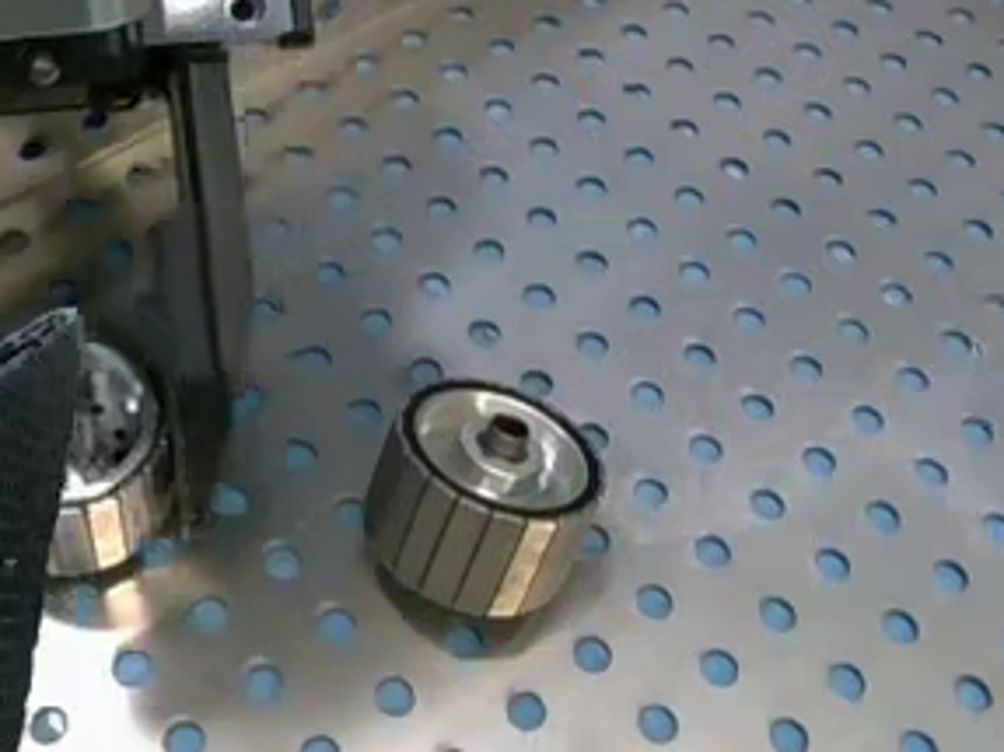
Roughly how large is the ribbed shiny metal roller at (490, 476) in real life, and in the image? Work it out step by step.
Real size ≈ 3.7 cm
Edge pixels: (440, 602), (522, 397)
Size in the image = √((522 − 440)² + (602 − 397)²) = 221 px
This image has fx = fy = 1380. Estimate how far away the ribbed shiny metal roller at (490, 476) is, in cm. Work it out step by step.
Distance from the camera = focal length × real size / size in the image = 1380 × 3.7 / 221 = 23.1 cm
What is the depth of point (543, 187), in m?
0.295
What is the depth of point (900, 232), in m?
0.291
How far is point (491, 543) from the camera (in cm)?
21.3
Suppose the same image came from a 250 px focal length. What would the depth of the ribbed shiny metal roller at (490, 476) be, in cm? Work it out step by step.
Distance from the camera = focal length × real size / size in the image = 250 × 3.7 / 221 = 4.2 cm
